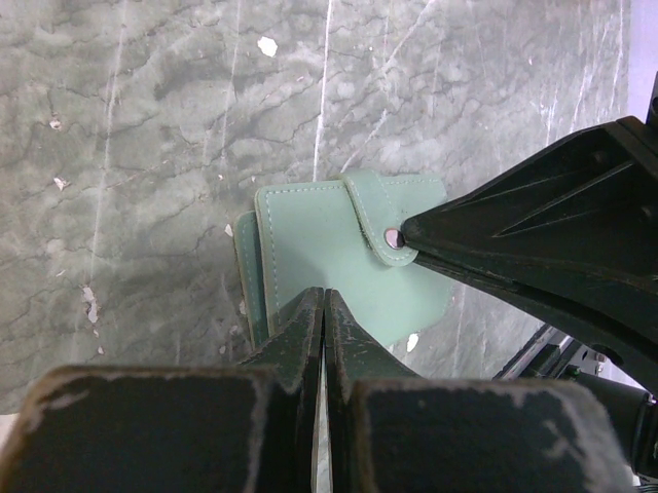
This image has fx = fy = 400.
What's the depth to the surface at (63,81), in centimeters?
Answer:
About 10.6cm.
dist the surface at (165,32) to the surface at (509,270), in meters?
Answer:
About 0.132m.
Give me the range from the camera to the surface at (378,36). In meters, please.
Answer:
About 0.181m.
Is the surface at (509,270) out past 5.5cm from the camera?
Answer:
Yes.
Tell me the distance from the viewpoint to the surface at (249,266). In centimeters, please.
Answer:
About 14.3cm.
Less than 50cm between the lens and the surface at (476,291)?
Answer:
Yes.
